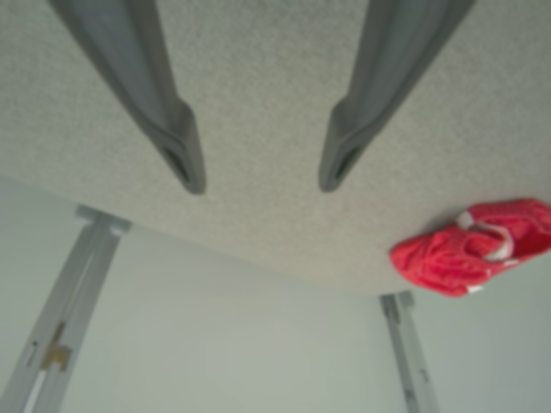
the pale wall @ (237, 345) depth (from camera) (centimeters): 64.2
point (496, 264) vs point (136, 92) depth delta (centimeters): 24.7
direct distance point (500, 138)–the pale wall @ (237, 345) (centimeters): 61.7
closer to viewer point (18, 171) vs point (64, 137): point (64, 137)
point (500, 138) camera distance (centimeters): 24.7
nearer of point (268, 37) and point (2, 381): point (268, 37)
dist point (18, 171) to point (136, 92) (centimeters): 31.5
